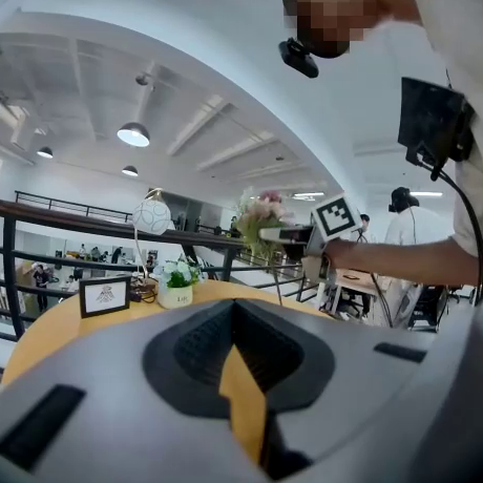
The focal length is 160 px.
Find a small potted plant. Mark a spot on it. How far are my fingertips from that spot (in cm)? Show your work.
Where the fingertips would meet: pixel (243, 295), depth ≈ 11.0 cm
Small potted plant: pixel (179, 276), depth ≈ 46.4 cm
Forward = object depth - fingertip depth = 46.4 - 11.0 = 35.4 cm
Right of the fingertips ≈ -17.3 cm
Down from the fingertips ≈ 11.3 cm
Distance = √(forward² + right² + down²) = √(35.4² + (-17.3)² + 11.3²) = 41.0 cm
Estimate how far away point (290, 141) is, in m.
1.47
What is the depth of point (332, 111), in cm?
187.0
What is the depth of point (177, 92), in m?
2.21
